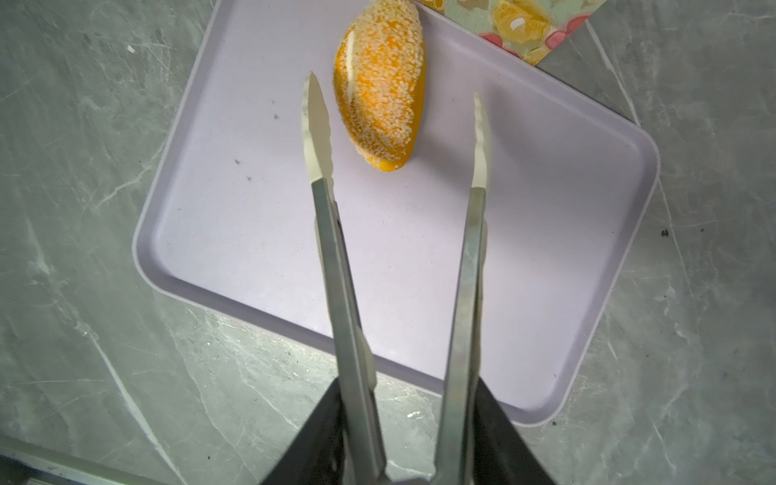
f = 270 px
Lateral offset, tool tip to the lilac tray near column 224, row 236 (centimetres)?
14.4cm left
Depth of the lilac tray from the viewer (centimetres)?
22.0cm
